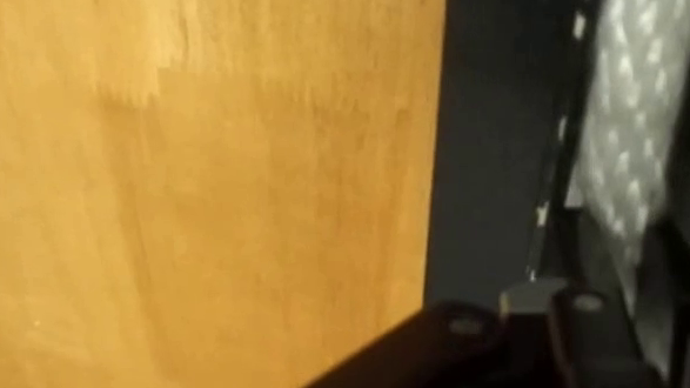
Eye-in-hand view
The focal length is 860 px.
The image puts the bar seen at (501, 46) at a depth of fifteen centimetres.
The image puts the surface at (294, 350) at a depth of thirty-three centimetres.
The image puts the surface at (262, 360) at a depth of thirty-four centimetres.
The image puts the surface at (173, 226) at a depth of thirty-one centimetres.
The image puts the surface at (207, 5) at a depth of twenty-four centimetres.
